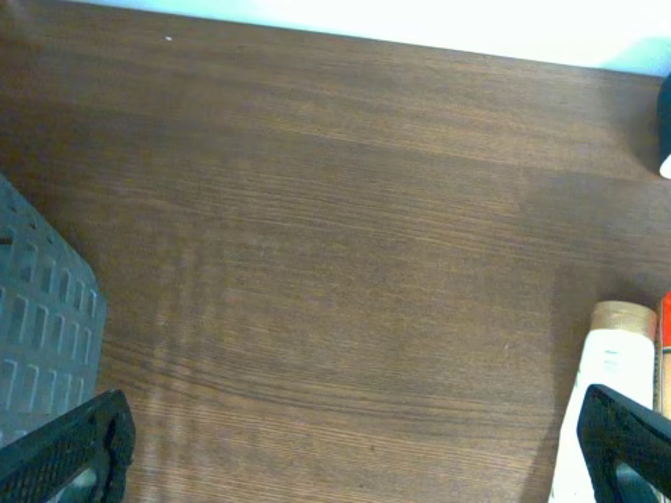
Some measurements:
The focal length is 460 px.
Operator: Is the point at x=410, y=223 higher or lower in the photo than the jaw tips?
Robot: The point at x=410, y=223 is higher in the photo.
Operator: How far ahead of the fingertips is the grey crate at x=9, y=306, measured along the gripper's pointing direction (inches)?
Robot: That'd be 6.0 inches.
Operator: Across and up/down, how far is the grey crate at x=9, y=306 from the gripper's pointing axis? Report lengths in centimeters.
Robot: It's 20.6 centimeters to the left and 7.3 centimeters down in the gripper's frame.
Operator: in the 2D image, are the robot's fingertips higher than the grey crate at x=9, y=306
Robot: No.
